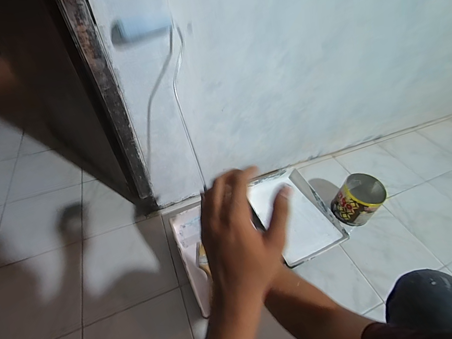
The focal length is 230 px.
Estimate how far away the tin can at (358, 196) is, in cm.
93.1
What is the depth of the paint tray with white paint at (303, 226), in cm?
93.1
